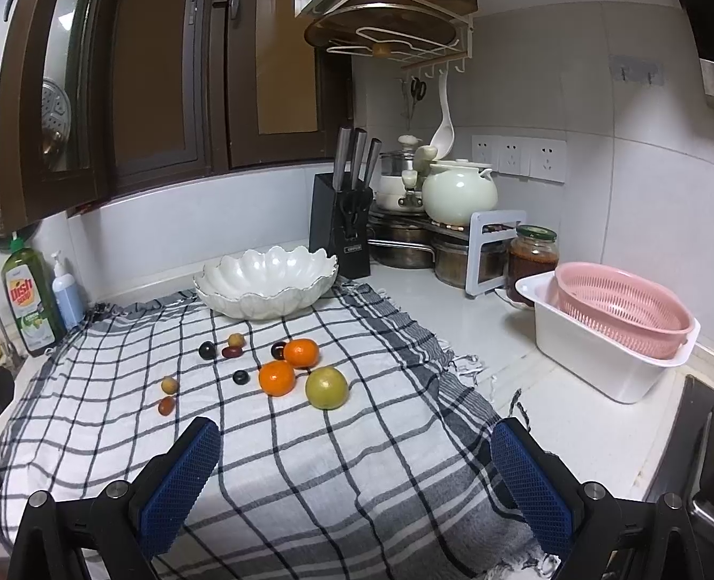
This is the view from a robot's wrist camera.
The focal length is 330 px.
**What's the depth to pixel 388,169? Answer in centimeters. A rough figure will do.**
76 centimeters

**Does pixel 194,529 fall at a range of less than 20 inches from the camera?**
yes

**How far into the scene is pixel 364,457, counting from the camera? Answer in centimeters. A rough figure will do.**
29 centimeters

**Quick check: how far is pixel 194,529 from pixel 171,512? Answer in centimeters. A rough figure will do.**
22 centimeters

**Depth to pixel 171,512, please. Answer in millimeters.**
65 millimeters

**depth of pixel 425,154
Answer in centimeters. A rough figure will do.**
58 centimeters

